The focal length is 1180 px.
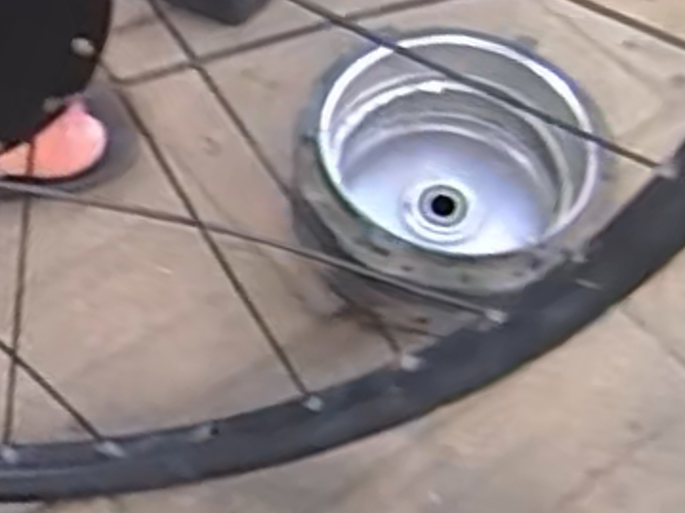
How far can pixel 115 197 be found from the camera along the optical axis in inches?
24.87

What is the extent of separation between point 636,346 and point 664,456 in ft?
0.20

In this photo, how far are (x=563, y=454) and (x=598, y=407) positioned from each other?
1.23 inches

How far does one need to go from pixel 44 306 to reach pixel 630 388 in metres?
0.29

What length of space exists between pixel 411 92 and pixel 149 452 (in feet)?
0.76

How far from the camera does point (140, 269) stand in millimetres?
603

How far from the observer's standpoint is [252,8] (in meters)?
0.71

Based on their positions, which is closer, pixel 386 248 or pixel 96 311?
pixel 386 248

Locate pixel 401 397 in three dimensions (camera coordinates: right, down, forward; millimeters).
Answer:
(24, 57, 476)

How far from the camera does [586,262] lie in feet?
1.38

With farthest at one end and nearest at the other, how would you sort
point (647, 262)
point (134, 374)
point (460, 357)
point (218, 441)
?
point (134, 374)
point (218, 441)
point (460, 357)
point (647, 262)

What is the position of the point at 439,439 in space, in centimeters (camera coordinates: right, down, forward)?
(4.4, 8.3, 53.5)

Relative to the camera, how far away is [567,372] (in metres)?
0.56

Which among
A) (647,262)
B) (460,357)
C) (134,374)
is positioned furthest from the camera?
(134,374)

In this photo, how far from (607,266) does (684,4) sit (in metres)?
0.37

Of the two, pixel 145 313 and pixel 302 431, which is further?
pixel 145 313

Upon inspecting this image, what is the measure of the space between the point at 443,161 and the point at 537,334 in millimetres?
203

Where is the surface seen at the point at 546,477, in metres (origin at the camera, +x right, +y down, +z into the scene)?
(0.089, 0.097, 0.518)

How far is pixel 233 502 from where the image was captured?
0.52 metres

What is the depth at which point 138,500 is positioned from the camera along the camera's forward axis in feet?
1.71

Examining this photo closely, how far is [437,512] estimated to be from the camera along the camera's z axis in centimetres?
51.0

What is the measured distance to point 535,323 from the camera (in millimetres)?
442
